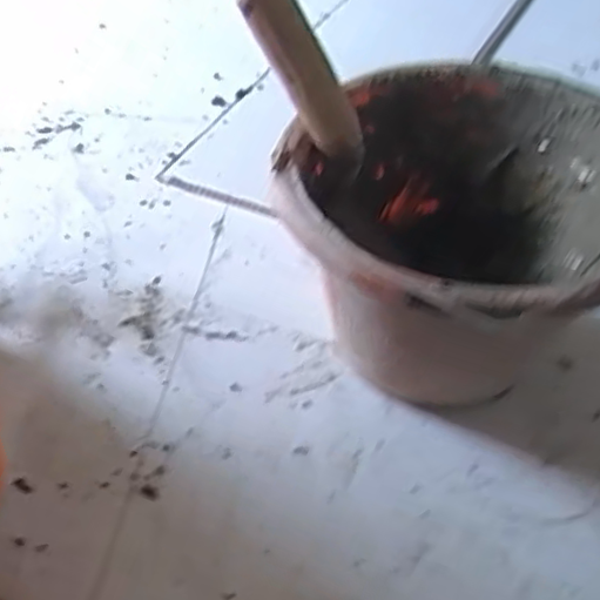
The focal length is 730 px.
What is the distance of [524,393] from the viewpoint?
58.3 centimetres

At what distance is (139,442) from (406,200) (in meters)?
0.311

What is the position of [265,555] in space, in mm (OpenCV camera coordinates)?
(-22, 170, 473)

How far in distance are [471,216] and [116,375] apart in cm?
32.4

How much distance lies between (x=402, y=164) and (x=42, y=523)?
0.410 meters

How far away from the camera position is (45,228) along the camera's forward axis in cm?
72.6

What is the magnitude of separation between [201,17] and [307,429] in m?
0.786

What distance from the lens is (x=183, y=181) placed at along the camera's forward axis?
78.0 cm

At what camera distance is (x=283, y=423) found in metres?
0.560

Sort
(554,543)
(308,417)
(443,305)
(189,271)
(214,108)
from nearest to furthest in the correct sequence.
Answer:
(443,305)
(554,543)
(308,417)
(189,271)
(214,108)

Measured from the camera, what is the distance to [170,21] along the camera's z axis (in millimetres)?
1128

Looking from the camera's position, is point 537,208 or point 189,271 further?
point 189,271

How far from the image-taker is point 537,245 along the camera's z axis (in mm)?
615

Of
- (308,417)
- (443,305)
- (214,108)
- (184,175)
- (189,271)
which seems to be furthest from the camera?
(214,108)

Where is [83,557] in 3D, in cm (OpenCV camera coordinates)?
(-14.6, 17.4, 46.9)

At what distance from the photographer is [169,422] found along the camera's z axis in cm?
55.0

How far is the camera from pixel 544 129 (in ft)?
1.979

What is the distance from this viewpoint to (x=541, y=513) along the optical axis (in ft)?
1.679

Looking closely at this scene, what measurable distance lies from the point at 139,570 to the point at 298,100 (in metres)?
0.336

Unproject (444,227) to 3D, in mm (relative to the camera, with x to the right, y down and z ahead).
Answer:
(120, -60, 658)

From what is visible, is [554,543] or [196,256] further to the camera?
[196,256]

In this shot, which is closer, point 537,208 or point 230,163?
point 537,208

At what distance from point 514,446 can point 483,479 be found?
0.132 ft
